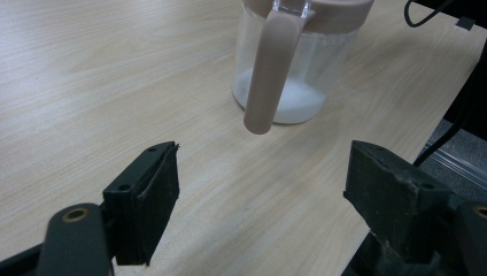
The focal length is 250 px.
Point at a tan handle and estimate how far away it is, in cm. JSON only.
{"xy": [283, 25], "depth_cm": 11.7}
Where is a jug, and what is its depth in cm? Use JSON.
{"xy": [296, 32], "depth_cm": 11.8}
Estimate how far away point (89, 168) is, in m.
0.154
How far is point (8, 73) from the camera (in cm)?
19.9
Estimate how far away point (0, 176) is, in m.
0.143
